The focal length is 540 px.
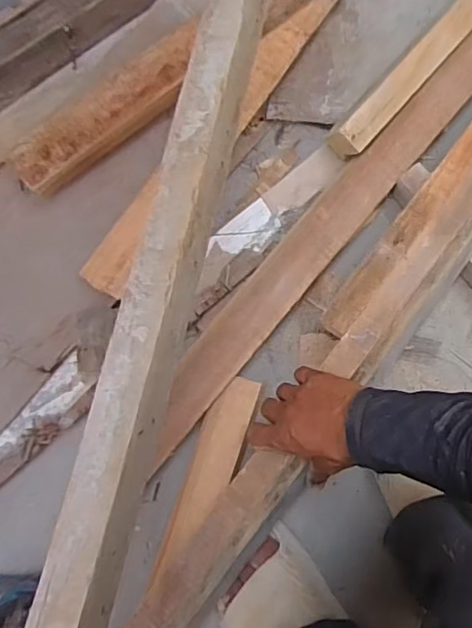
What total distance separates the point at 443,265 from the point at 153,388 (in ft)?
1.085

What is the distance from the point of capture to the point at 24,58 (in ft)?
2.385

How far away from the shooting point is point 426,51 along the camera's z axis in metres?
0.662

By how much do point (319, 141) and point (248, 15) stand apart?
267 millimetres

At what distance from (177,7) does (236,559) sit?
2.199ft

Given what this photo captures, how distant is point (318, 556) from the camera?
68.9cm

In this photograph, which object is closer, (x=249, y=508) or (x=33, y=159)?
(x=249, y=508)

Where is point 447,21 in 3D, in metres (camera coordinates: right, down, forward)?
(0.277, -0.383, 0.659)

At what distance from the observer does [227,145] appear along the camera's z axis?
1.703 ft

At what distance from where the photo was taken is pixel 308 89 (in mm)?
752

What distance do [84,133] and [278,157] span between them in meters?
0.248

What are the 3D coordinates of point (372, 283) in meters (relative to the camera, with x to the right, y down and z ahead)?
(0.155, -0.035, 0.591)

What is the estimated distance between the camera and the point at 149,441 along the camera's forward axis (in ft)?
1.602

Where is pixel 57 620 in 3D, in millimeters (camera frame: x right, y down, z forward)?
(-125, 227, 447)

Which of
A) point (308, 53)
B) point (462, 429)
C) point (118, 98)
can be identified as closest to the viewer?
point (462, 429)

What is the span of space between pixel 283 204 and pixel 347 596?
1.697ft

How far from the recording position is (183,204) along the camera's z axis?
18.83 inches

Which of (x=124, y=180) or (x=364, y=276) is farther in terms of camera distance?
(x=124, y=180)

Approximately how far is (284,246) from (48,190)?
287 mm

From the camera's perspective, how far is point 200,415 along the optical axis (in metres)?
0.700

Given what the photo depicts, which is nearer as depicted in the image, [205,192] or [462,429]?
[462,429]

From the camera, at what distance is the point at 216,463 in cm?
70.3

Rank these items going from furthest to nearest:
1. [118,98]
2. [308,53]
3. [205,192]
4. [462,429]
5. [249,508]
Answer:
[308,53]
[118,98]
[249,508]
[205,192]
[462,429]
